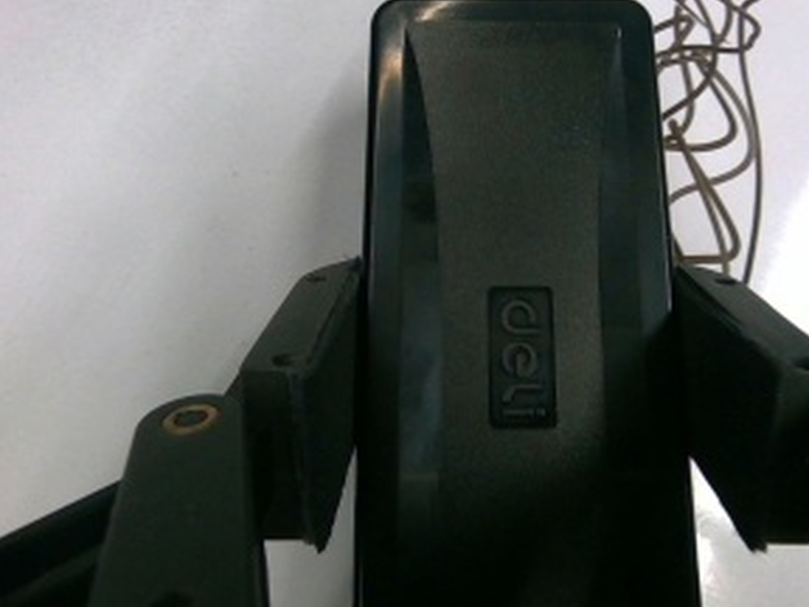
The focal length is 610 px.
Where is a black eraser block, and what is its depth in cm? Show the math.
Location: (518, 282)
Endpoints: (366, 302), (669, 302)
Size in the image = 669 − 366 = 303 px
Physical size ≈ 4.1 cm
Depth = focal length × physical size / size in the image = 610 × 4.1 / 303 = 8.3 cm
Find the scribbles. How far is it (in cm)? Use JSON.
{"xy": [706, 102], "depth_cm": 13.3}
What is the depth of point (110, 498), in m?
0.06
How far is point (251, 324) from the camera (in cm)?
12.5
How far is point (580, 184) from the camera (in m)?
0.08
